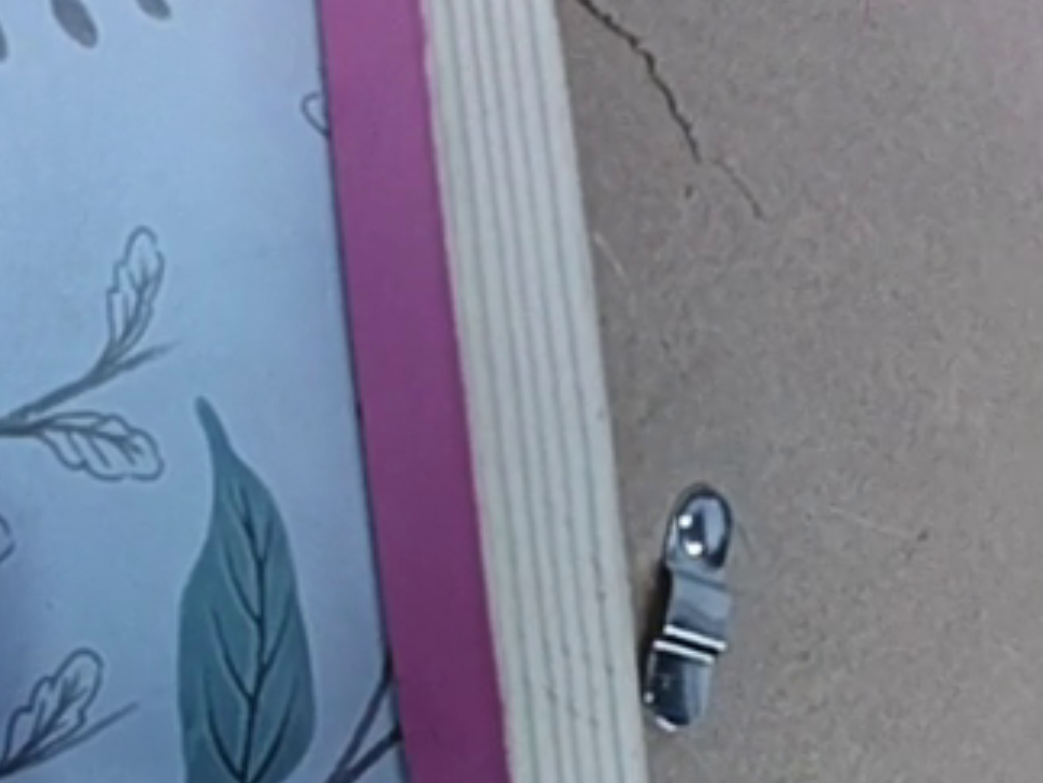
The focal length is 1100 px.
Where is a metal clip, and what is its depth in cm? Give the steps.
Pixel: (690, 639)
Endpoints: (673, 730), (712, 492)
Size in the image = √((712 - 673)² + (730 - 492)²) = 241 px
Actual size ≈ 2.5 cm
Depth = focal length × actual size / size in the image = 1100 × 2.5 / 241 = 11.4 cm
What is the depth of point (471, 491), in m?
0.09
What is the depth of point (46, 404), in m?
0.09
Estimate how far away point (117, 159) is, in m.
0.09
